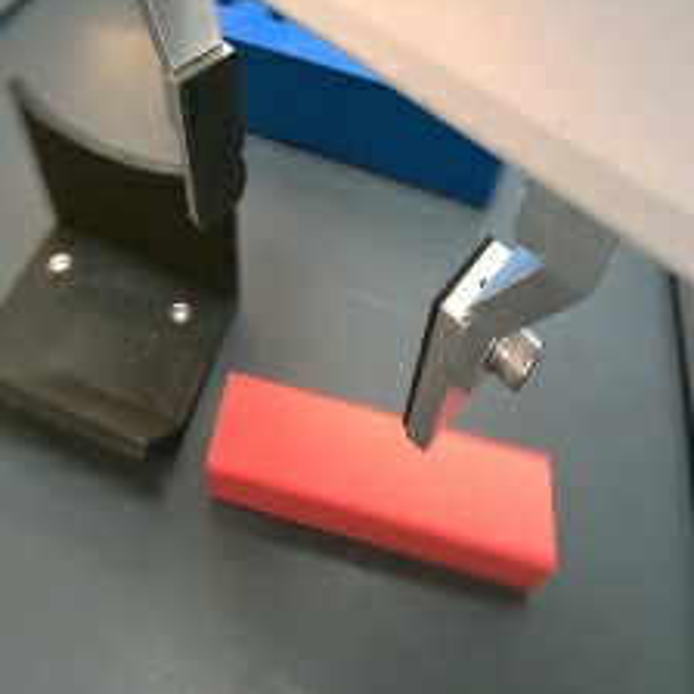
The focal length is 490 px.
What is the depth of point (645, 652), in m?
0.210
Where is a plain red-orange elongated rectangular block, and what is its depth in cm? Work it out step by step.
Location: (478, 506)
Endpoints: (215, 438), (554, 527)
Apparent span = sqrt((554 - 215)**2 + (527 - 438)**2) = 350 px
Physical span ~ 14.9 cm
Distance = focal length * physical span / apparent span = 490 * 14.9 / 350 = 20.9 cm
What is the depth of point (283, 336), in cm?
27.3
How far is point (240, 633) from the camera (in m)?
0.206
